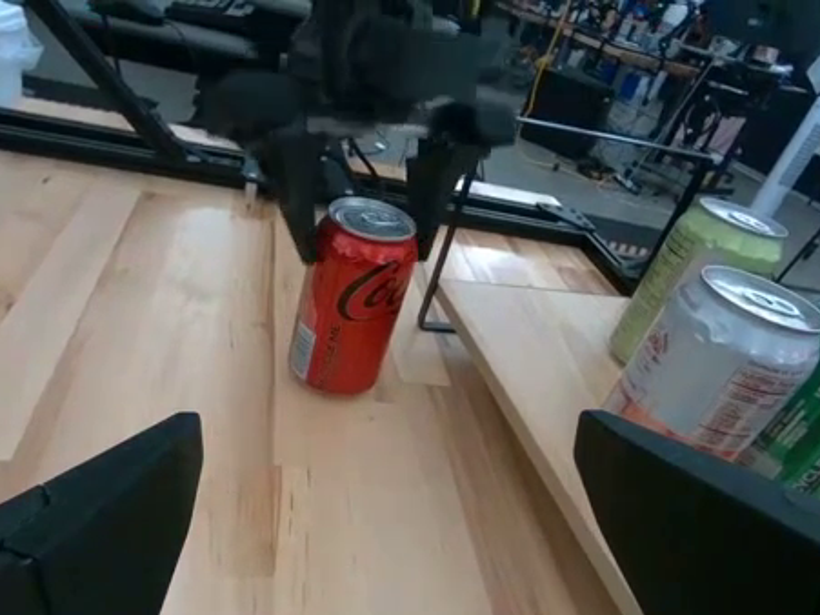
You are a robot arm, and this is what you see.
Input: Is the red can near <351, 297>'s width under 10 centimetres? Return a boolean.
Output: true
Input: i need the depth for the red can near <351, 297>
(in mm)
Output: Somewhere near 356 millimetres.
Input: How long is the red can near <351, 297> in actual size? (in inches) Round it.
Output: around 5 inches
